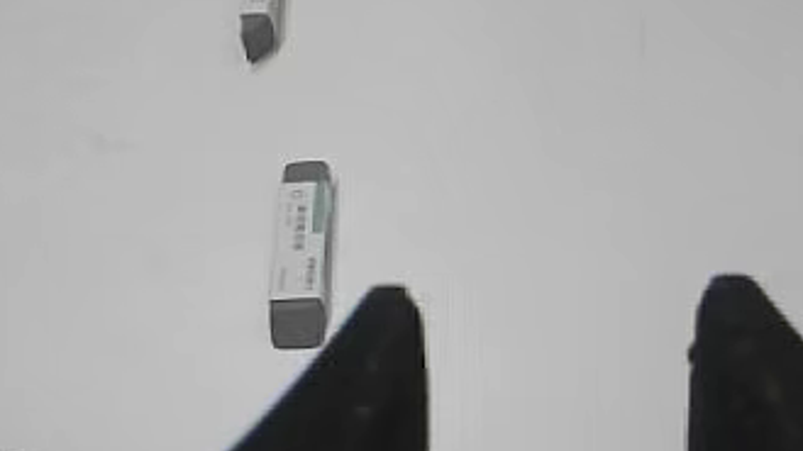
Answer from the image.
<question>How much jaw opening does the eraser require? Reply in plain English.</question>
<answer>1.8 cm wide.</answer>
